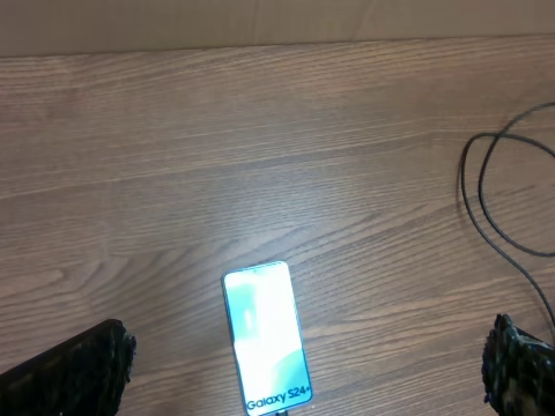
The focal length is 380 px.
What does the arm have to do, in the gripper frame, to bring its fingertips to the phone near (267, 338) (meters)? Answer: left 0.051 / down 0.244 / forward 0.244
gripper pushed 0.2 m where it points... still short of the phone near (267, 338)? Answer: yes
